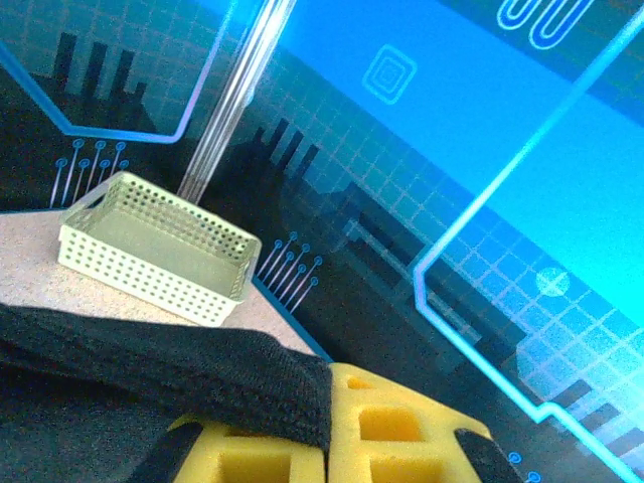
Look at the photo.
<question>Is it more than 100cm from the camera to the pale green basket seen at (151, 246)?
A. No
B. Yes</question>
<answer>A</answer>
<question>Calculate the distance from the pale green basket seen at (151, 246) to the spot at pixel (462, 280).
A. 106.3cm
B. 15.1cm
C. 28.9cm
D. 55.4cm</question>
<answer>D</answer>
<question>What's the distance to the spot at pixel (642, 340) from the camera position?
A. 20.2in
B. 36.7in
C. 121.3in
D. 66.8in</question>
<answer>A</answer>
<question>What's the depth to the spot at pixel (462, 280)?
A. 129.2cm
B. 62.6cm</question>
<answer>B</answer>
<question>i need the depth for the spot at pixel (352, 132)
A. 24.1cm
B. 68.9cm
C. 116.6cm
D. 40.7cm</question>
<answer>B</answer>
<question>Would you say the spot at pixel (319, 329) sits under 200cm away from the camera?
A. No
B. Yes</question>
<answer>B</answer>
